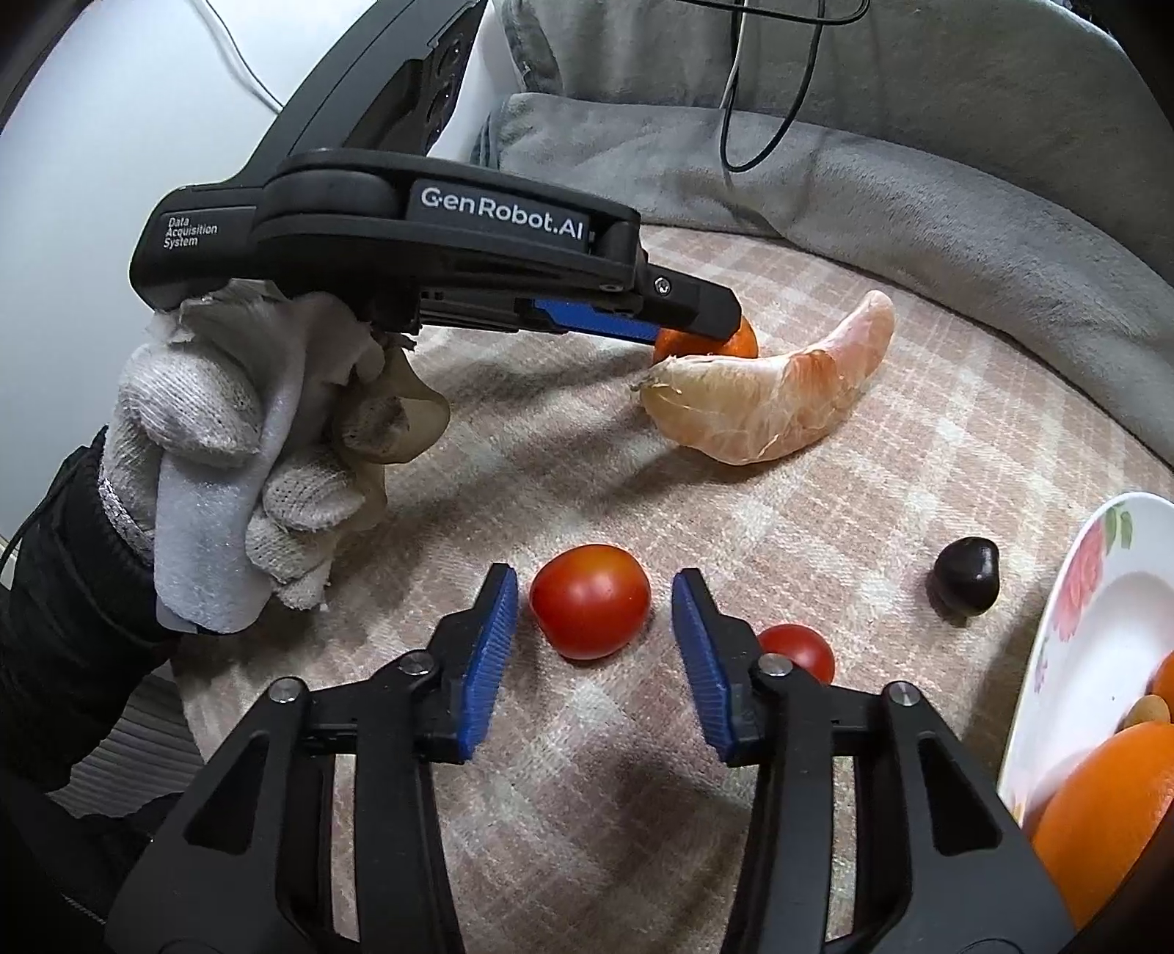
the red tomato at pixel <593, 594> measured width (cm):
3
d(the red tomato at pixel <593, 594>, the dark small fruit at pixel <963, 577>) (cm):
11
depth reading for the dark small fruit at pixel <963, 577> (cm):
9
depth to the red tomato at pixel <593, 594> (cm):
11
